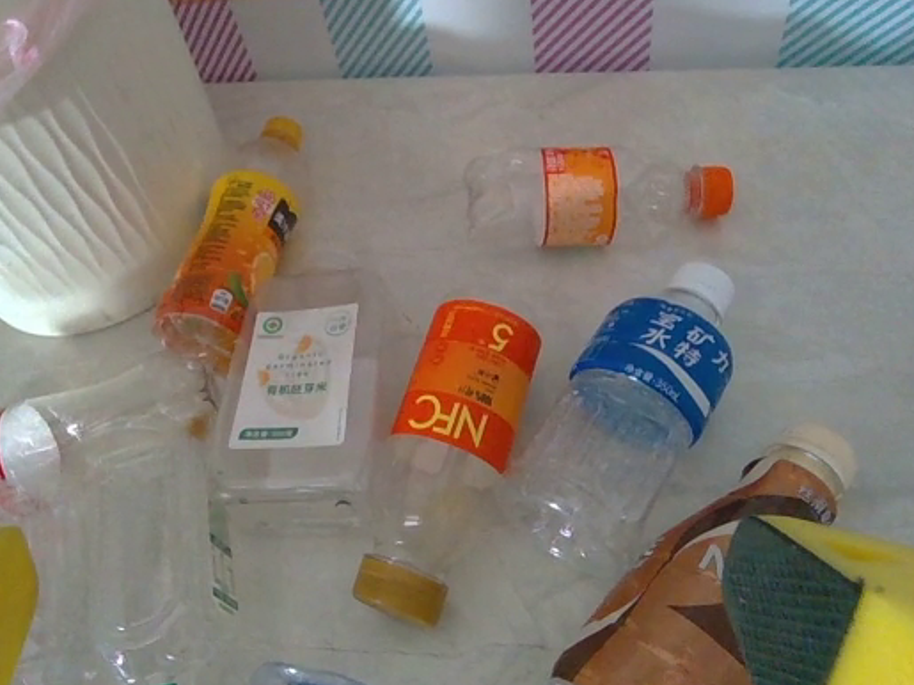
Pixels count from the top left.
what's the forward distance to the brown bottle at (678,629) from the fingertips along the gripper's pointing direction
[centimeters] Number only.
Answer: 9.8
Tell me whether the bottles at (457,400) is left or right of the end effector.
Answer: right
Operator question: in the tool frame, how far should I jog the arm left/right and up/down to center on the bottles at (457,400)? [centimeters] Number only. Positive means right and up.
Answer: (+3.9, -11.4)
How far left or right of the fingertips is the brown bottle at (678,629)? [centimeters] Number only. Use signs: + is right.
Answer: +10.6
